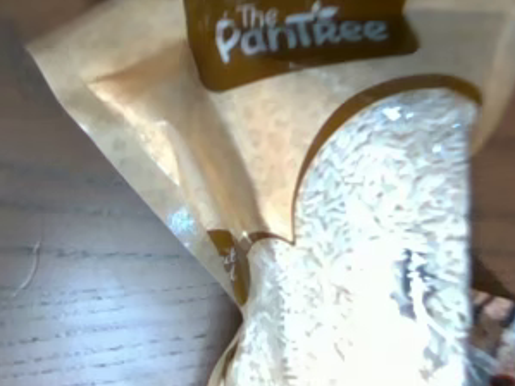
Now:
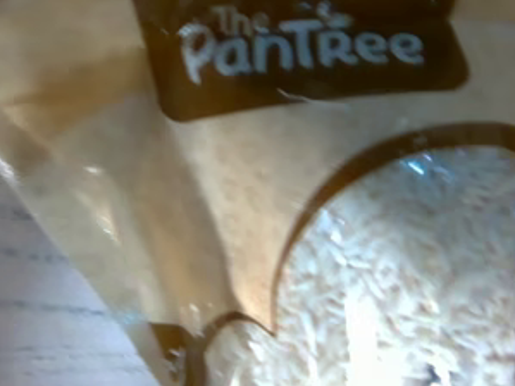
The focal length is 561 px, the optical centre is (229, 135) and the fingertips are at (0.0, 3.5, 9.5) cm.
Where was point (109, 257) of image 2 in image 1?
[169, 191]
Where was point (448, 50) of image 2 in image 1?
[404, 29]
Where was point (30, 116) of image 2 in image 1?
[108, 90]
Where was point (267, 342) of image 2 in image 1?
[288, 250]
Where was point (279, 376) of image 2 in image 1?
[299, 274]
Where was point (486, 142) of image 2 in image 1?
[433, 86]
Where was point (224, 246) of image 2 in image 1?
[252, 182]
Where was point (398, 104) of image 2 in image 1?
[372, 66]
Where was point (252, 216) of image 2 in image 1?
[274, 154]
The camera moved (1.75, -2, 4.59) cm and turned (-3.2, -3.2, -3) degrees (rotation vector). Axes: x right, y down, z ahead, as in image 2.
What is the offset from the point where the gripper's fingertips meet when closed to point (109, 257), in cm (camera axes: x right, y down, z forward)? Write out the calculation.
In image 1: (169, 191)
Lens distortion: small
With the camera's turn undone = (169, 191) rotated by (3.2, 3.2, 3) degrees = (199, 157)
Shift in y = 157 - 257 = -100 px
Pixels from centre = 157 - 135 = 22 px
Depth = (focal length * move down - pixels from centre * move ahead) / shift = (561 * (-2) - 22 * 4.59) / (-100) = (-1122 - 100.98) / (-100) = -1222.98 / (-100) = 12.2 cm
Right of the camera = (x - centre x) * depth / focal length = (109 - 229) * 12.2 / 561 = -2.6 cm
Down from the camera = (y - centre y) * depth / focal length = (257 - 135) * 12.2 / 561 = 2.7 cm
Offset = (right, down, depth) - fingertips = (-2.6, 2.7, 12.2) - (0.0, 3.5, 9.5) = (-2.6, -0.8, 2.7) cm
Between the fingers? no
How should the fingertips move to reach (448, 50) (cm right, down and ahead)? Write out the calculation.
In image 1: (404, 29)
Lens distortion: small
With the camera's turn undone = (404, 29) rotated by (3.2, 3.2, 3) degrees = (448, 4)
Shift in y = 4 - 50 = -46 px
Pixels from centre = 4 - 135 = -131 px
Depth = (focal length * move down - pixels from centre * move ahead) / shift = (561 * (-2) - (-131) * 4.59) / (-46) = (-1122 - (-601.29)) / (-46) = -520.71 / (-46) = 11.3 cm
Right of the camera = (x - centre x) * depth / focal length = (448 - 229) * 11.3 / 561 = 4.4 cm
Down from the camera = (y - centre y) * depth / focal length = (50 - 135) * 11.3 / 561 = -1.7 cm
Offset = (right, down, depth) - fingertips = (4.4, -1.7, 11.3) - (0.0, 3.5, 9.5) = (4.4, -5.2, 1.8) cm
Between the fingers? no
